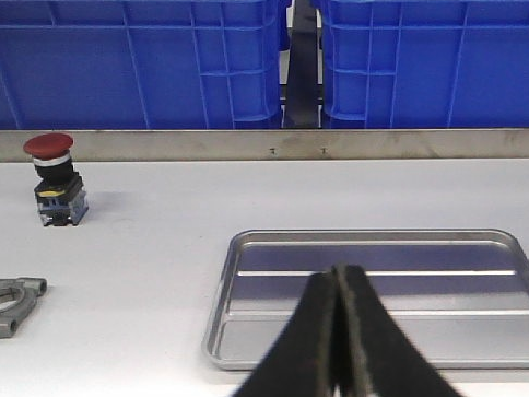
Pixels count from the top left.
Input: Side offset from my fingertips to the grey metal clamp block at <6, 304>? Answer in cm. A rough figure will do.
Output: 23 centimetres to the left
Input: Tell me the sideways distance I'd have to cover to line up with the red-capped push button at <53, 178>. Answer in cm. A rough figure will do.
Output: 24 centimetres to the left
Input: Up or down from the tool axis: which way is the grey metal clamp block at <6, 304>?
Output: down
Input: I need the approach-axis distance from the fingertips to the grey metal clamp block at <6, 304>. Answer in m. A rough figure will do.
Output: approx. 0.23 metres
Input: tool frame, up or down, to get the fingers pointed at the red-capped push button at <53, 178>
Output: down
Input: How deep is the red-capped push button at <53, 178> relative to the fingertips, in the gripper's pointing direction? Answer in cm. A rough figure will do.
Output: approx. 33 centimetres
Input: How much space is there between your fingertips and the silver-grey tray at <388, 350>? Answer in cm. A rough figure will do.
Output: approx. 4 centimetres
